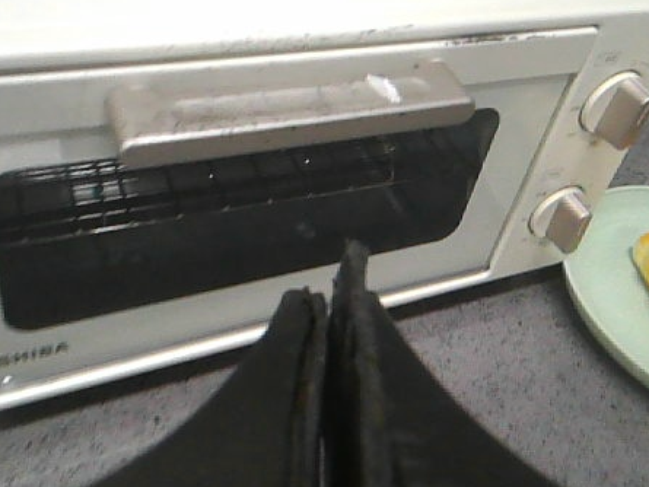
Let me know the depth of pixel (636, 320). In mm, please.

I'd say 450 millimeters.

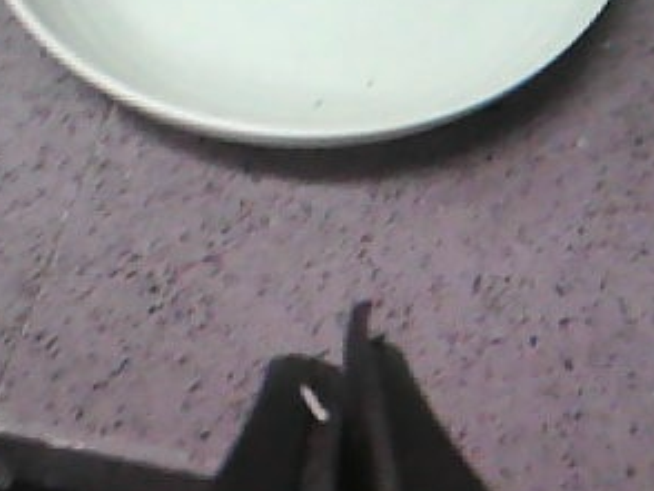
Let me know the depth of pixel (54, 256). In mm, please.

I'd say 293 millimeters.

